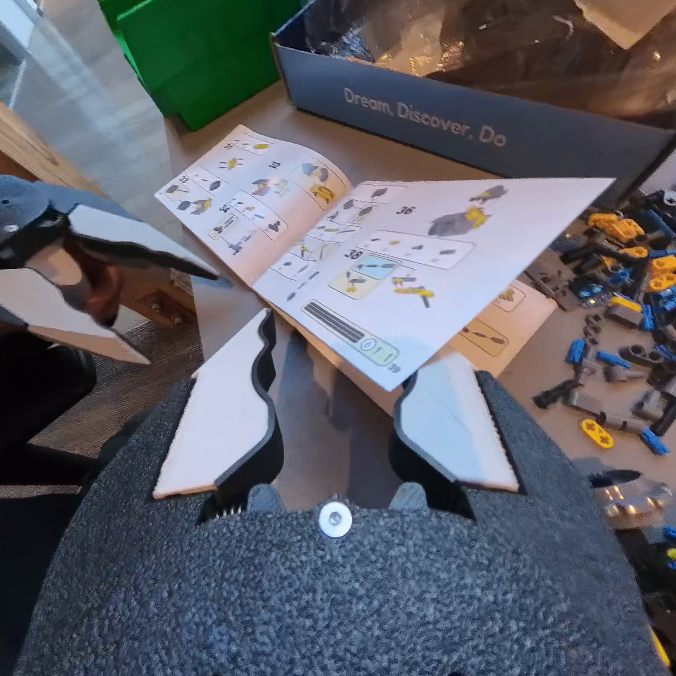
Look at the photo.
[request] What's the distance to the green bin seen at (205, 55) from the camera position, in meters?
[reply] 0.291 m from the camera.
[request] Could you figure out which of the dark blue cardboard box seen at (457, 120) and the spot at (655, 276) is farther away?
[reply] The dark blue cardboard box seen at (457, 120) is further.
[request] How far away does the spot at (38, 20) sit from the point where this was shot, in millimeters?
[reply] It's roughly 3114 mm from the lens.
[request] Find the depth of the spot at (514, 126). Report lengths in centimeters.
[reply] I'd estimate 19.1 cm.
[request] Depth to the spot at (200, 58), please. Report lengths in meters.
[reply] Around 0.291 m.
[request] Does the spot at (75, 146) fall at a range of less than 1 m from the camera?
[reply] no
